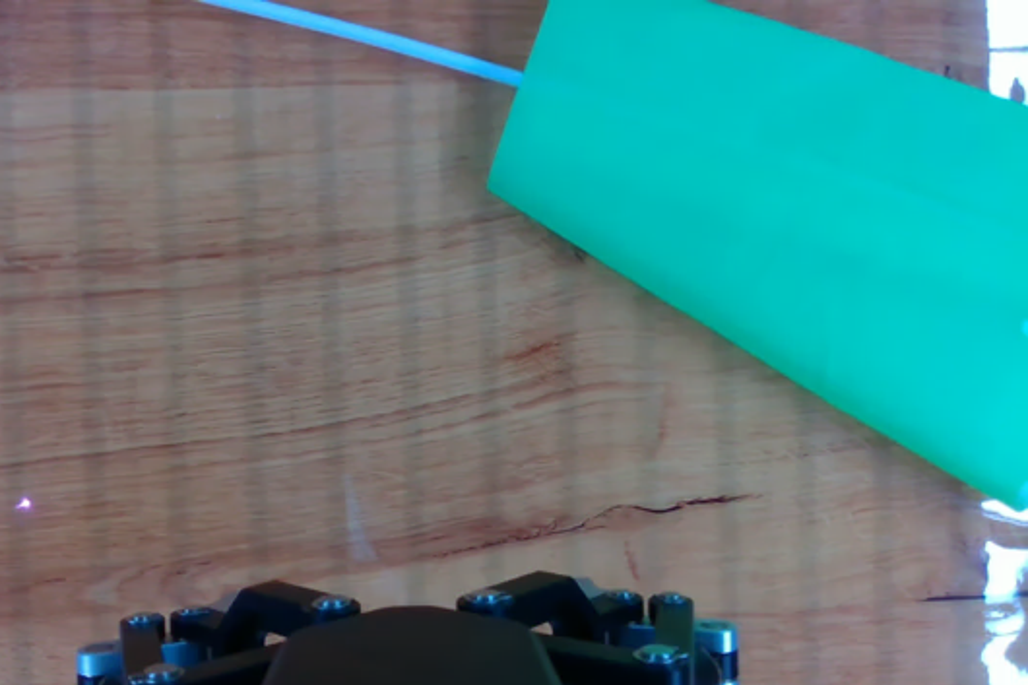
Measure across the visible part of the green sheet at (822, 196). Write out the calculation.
Real size ≈ 15.0 cm
Opposite edges: (737, 343), (899, 64)
Apparent size = √((899 - 737)² + (343 - 64)²) = 323 px
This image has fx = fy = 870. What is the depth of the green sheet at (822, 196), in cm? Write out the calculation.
Depth = focal length · real size / apparent size = 870 · 15.0 / 323 = 40.4 cm
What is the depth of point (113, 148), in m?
0.44
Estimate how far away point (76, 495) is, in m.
0.45
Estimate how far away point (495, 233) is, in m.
0.45
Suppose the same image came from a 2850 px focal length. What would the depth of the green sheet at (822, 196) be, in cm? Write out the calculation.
Depth = focal length · real size / apparent size = 2850 · 15.0 / 323 = 132.4 cm
